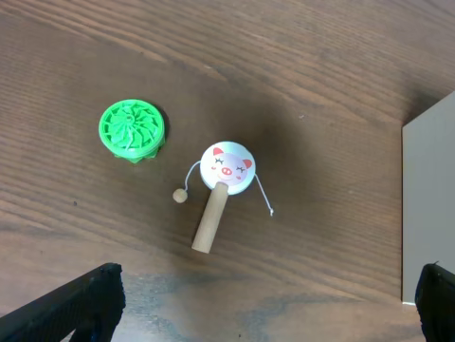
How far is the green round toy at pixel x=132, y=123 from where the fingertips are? About 0.204 meters straight-line.
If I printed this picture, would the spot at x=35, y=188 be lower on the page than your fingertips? No.
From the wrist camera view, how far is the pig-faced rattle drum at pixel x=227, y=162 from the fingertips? It's 0.191 meters.
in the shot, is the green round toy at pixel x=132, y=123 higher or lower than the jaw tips The green round toy at pixel x=132, y=123 is higher in the shot.
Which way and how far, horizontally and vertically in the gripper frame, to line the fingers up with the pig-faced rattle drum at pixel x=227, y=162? It's 0.035 meters to the left and 0.043 meters down in the gripper's frame.
